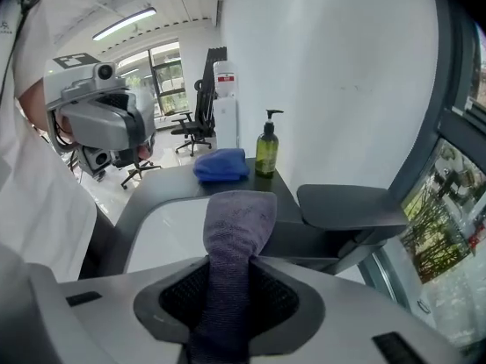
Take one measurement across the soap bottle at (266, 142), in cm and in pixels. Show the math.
True size ≈ 5.8 cm
Opposite edges: (256, 141), (278, 144)
Apparent size = √((278 - 256)² + (144 - 141)²) = 22 px
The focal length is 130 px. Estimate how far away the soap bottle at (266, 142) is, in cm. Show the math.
Depth = focal length × true size / apparent size = 130 × 5.8 / 22 = 34.3 cm
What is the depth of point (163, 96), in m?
3.459
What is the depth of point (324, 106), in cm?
26.2
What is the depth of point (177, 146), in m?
2.558
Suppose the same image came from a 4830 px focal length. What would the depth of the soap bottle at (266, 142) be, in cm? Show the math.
Depth = focal length × true size / apparent size = 4830 × 5.8 / 22 = 1273.4 cm
